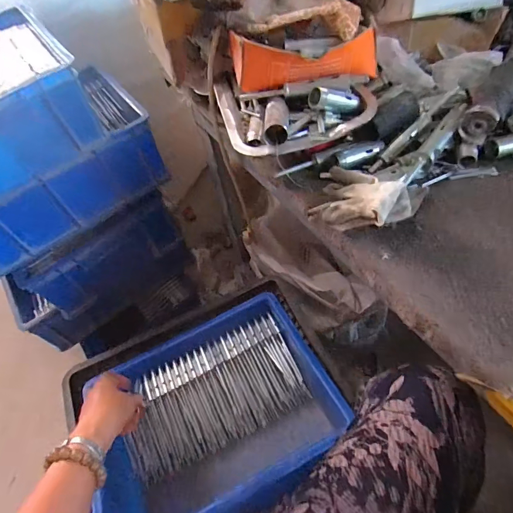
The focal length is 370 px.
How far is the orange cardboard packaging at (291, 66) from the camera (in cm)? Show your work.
Edges: (232, 62), (376, 59)
Physical size ≈ 18.2 cm
Size in the image = √((376 − 232)² + (62 − 59)²) = 144 px
Distance = focal length × physical size ÷ size in the image = 370 × 18.2 ÷ 144 = 46.8 cm
